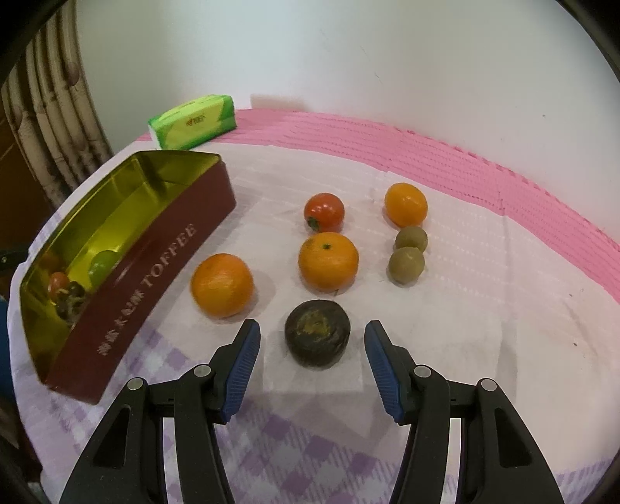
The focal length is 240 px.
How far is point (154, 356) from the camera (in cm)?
12.6
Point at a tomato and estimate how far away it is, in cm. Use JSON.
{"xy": [324, 211], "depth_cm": 16.9}
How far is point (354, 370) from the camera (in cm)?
12.3
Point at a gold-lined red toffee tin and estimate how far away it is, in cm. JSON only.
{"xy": [154, 279], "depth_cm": 14.3}
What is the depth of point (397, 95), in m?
0.280
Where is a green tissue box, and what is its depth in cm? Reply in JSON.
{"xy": [192, 121], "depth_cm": 27.7}
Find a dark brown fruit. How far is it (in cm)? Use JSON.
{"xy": [318, 347], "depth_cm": 11.3}
